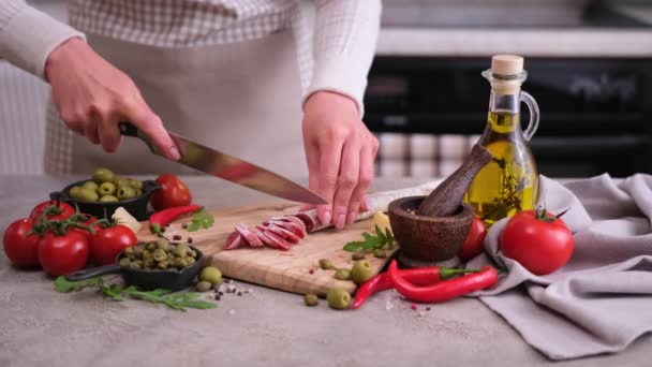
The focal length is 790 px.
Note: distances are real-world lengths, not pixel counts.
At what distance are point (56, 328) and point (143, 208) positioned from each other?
0.43 metres

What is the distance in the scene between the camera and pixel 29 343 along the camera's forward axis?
1041mm

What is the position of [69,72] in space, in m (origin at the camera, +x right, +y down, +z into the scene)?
(-0.47, -0.20, 1.45)

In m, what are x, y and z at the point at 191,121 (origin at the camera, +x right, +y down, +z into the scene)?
(-0.33, -0.15, 1.95)

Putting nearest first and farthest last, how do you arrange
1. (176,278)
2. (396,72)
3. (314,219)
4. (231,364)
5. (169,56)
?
(231,364), (176,278), (314,219), (169,56), (396,72)

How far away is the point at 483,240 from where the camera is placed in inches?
50.6

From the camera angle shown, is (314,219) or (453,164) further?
(453,164)

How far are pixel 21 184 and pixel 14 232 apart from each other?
58cm

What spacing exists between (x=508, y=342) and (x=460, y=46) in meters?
1.90

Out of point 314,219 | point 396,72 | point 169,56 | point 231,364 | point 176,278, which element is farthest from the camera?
point 396,72

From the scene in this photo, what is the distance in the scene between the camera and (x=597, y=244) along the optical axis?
4.12 feet

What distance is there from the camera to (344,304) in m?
1.13

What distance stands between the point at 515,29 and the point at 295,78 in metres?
1.20

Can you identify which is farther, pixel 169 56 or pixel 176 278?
pixel 169 56

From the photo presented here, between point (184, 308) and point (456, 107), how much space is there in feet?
6.39

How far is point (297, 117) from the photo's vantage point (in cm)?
202

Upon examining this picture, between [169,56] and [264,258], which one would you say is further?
[169,56]

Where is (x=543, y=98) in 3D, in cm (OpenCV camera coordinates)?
(79, -31, 288)

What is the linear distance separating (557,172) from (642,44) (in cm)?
54

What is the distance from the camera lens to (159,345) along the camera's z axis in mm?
1036

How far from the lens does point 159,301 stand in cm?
115

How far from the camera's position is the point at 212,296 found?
1.18m

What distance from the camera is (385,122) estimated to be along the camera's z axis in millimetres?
2900
